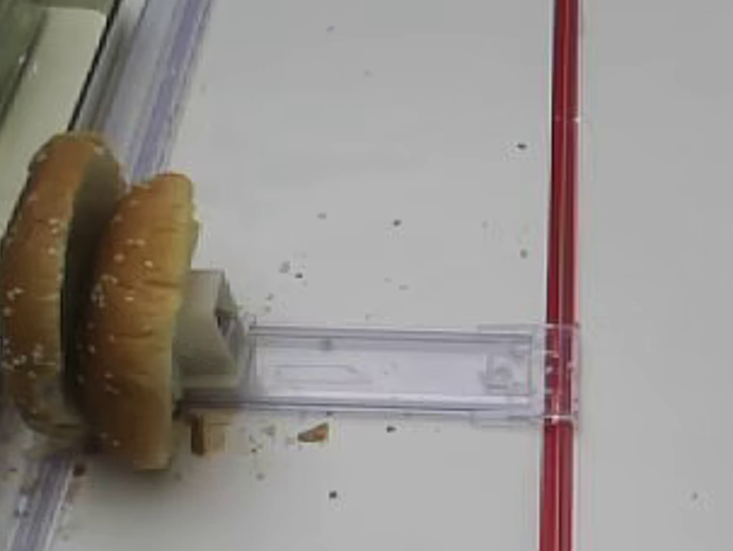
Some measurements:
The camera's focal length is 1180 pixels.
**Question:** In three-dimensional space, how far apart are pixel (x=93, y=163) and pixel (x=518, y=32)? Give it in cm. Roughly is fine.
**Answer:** approx. 23 cm

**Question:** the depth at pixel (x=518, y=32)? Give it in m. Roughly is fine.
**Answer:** approx. 0.52 m

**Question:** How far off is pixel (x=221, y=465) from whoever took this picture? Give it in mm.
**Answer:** approx. 395 mm

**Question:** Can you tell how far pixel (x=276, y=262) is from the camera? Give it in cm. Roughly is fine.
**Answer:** approx. 45 cm

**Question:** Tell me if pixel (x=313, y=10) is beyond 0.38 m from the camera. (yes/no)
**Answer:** yes

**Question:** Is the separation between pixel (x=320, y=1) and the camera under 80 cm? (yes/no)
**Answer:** yes

